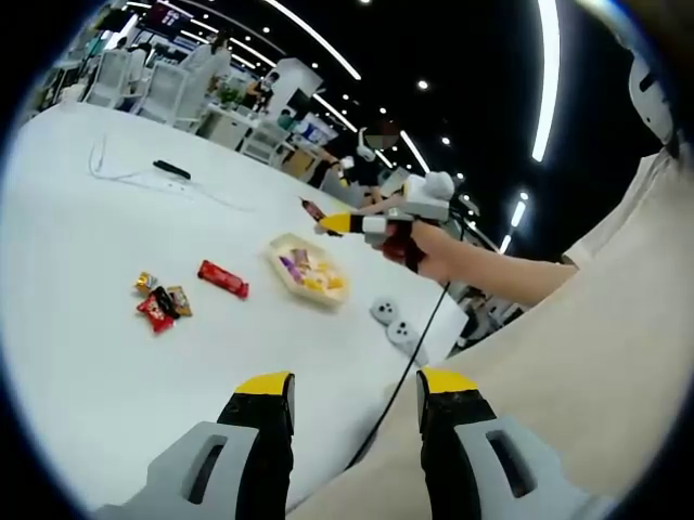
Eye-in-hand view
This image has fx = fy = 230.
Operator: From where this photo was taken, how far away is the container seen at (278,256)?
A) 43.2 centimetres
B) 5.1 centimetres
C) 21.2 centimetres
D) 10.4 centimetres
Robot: A)
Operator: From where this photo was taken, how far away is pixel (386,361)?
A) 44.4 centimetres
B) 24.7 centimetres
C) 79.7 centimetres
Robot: A)
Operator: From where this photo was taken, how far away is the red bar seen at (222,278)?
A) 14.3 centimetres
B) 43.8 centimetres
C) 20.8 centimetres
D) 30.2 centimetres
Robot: D)
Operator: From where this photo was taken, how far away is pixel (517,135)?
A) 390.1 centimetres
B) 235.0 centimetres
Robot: B)
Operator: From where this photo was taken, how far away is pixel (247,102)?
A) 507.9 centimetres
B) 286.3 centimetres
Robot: B)
